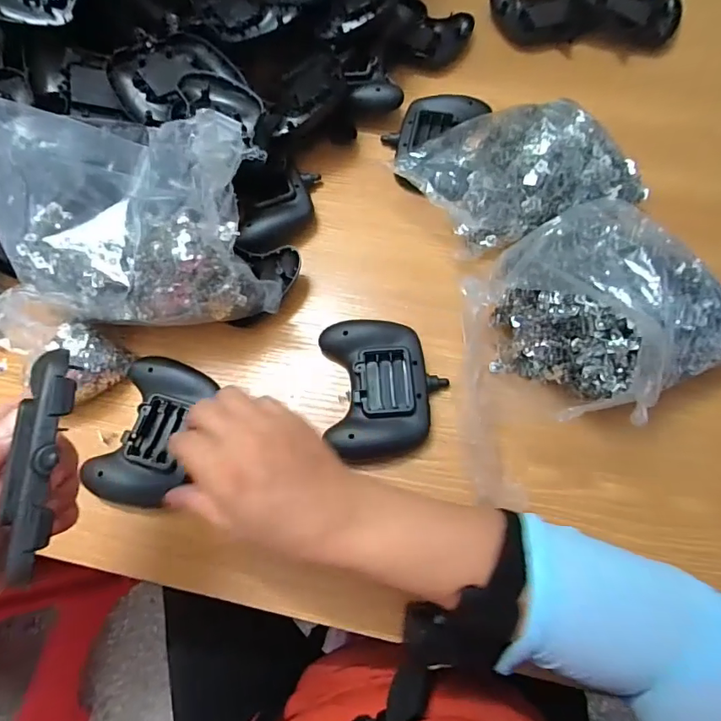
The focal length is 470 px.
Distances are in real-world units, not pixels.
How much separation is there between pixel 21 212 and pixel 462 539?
39.4 cm

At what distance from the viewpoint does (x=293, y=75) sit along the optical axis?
1.697 feet

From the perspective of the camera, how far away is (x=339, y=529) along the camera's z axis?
0.276 m

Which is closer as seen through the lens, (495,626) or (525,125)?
(495,626)

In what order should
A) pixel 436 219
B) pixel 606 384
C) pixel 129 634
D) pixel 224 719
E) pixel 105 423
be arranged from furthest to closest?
pixel 129 634 → pixel 224 719 → pixel 436 219 → pixel 105 423 → pixel 606 384

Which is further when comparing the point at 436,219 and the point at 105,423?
the point at 436,219

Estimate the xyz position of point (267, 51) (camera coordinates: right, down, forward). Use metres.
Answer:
(-0.105, -0.347, 0.534)

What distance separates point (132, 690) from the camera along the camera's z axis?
996mm

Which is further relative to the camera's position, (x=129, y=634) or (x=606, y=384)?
(x=129, y=634)

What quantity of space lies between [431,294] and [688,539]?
28.0cm

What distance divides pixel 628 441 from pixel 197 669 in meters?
0.522

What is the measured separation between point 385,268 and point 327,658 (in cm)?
39.4

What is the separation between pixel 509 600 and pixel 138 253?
34.7cm

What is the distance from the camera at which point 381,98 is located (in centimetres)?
49.0

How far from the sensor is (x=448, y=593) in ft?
0.894

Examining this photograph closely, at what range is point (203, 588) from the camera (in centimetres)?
36.8

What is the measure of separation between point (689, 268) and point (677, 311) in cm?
4.0

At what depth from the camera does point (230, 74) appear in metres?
0.496

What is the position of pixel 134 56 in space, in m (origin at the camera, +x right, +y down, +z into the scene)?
(-0.220, -0.296, 0.462)

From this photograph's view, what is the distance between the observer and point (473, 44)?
547mm

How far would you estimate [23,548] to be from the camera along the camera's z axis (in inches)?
8.19

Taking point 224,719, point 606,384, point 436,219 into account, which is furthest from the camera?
point 224,719

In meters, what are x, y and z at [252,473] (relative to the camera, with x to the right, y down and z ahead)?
(-0.061, 0.064, 0.269)
